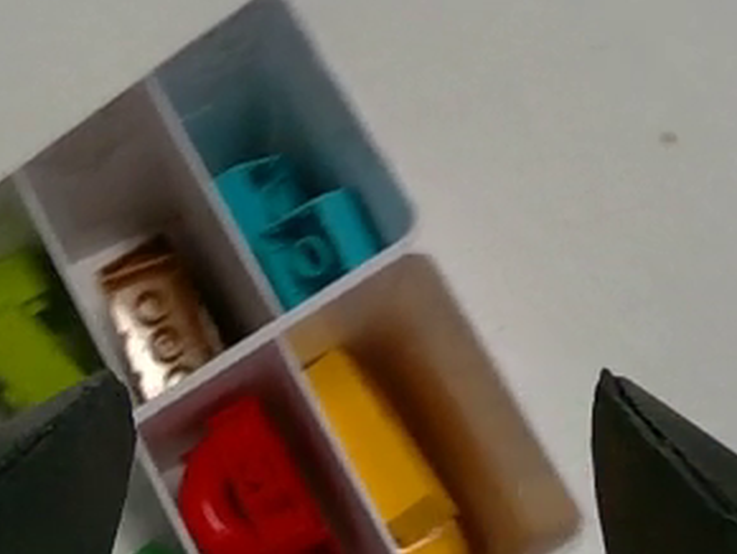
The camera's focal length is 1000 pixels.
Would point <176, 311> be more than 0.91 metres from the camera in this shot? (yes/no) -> no
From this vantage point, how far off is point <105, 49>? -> 0.454 metres
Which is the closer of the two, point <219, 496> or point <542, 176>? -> point <219, 496>
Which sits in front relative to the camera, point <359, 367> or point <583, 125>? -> point <359, 367>
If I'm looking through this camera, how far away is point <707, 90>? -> 0.477 metres
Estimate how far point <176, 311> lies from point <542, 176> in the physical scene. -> 0.177 metres
